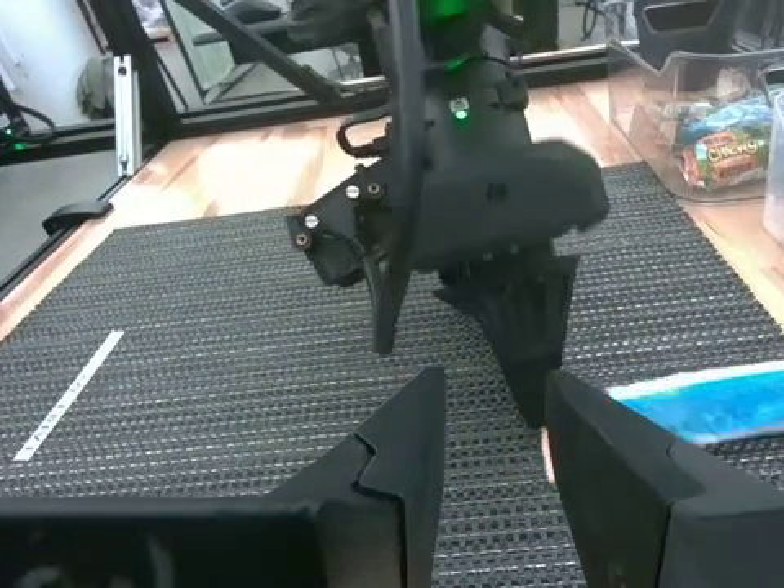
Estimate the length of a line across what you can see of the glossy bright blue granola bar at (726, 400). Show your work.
Actual size ≈ 3.0 cm
Endpoints: (723, 368), (731, 439)
Apparent size = √((731 − 723)² + (439 − 368)²) = 71 px
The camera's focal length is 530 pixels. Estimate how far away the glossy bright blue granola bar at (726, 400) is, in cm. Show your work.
Depth = focal length × actual size / apparent size = 530 × 3.0 / 71 = 22.4 cm
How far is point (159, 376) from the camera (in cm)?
31.2
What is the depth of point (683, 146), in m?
0.39
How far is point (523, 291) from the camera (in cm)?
22.3
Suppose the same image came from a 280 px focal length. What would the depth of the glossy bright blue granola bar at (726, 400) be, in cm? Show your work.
Depth = focal length × actual size / apparent size = 280 × 3.0 / 71 = 11.8 cm
